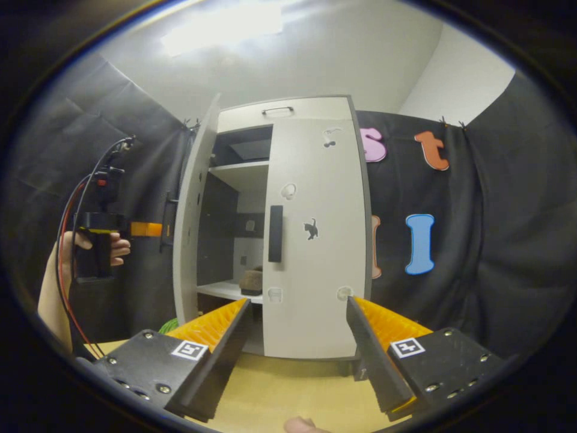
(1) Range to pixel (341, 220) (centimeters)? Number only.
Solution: 47.3
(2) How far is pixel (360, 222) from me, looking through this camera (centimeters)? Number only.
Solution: 46.3
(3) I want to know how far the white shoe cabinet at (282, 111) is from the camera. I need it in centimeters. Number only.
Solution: 61.7
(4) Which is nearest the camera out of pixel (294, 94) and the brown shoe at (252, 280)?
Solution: brown shoe at (252, 280)
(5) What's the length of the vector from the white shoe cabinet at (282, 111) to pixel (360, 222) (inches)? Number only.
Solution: 20.9
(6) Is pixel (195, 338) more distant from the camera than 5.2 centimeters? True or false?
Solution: true
